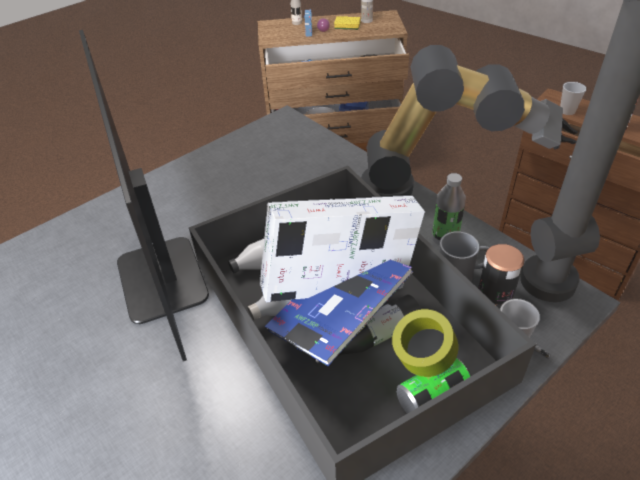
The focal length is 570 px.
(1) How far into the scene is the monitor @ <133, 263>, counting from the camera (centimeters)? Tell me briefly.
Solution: The depth is 129.9 cm.
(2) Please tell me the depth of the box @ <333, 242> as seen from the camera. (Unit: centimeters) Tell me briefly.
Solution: I'd estimate 102.8 cm.
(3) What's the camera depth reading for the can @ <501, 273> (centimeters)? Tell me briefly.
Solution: Somewhere near 111.9 cm.
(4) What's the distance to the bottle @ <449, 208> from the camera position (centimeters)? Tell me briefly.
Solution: Approximately 123.3 cm.
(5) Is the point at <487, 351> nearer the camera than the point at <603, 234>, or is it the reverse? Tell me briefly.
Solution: The point at <487, 351> is nearer the lens.
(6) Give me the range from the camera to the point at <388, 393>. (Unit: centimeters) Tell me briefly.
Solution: Roughly 104.5 cm from the viewpoint.
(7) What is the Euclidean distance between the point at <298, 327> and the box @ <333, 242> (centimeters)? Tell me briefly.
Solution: roughly 16.8 cm
